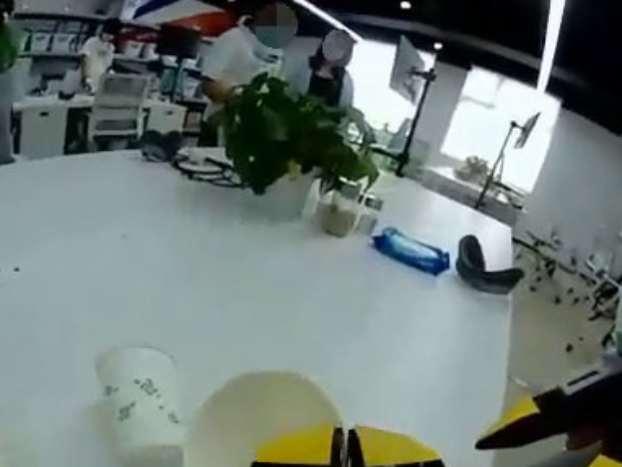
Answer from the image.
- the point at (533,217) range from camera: 4.32 metres
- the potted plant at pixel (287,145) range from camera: 0.68 metres
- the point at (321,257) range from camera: 0.64 metres
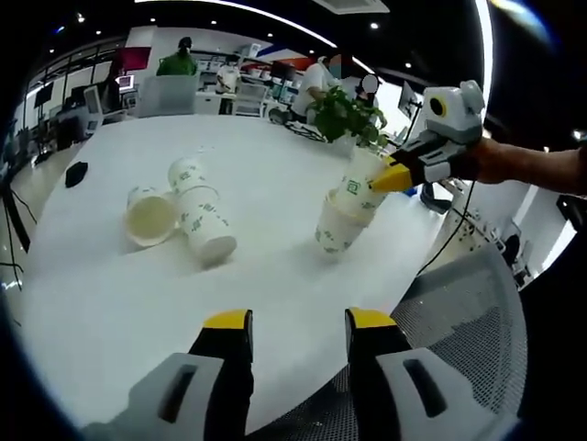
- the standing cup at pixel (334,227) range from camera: 0.25 metres
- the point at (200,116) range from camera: 0.84 metres
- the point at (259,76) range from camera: 3.86 metres
